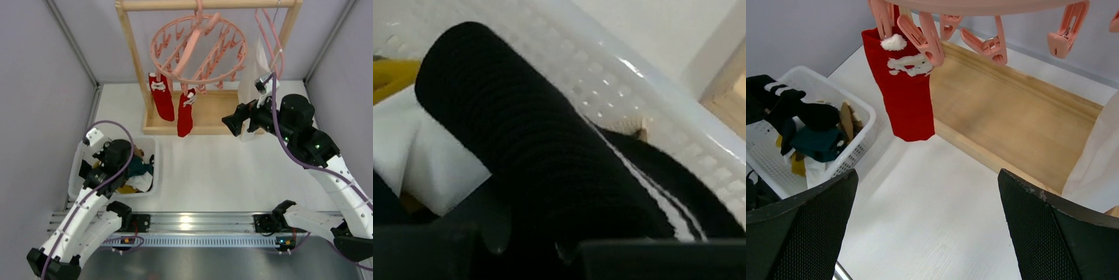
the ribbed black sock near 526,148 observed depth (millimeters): 97
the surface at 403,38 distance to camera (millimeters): 329
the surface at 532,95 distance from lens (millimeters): 106
